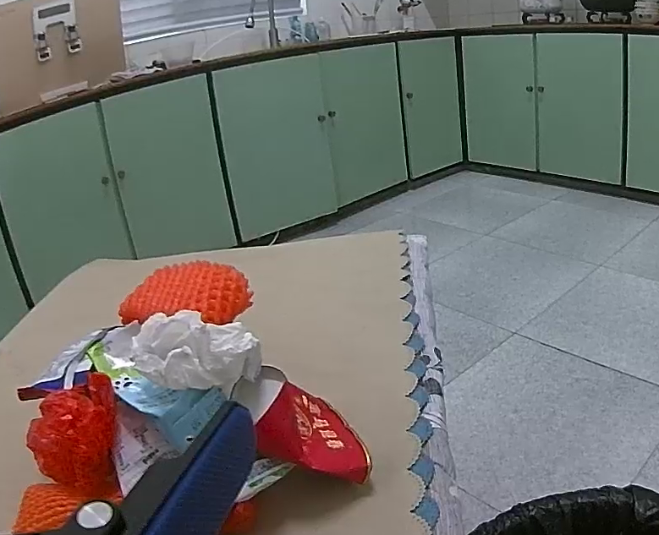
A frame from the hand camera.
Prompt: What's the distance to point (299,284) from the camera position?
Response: 59cm.

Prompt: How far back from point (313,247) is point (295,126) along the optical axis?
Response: 138cm.

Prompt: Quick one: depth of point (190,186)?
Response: 188cm.

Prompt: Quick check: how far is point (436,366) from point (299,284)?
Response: 22cm.

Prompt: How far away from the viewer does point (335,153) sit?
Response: 221cm.

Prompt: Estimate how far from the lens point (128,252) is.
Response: 180cm.

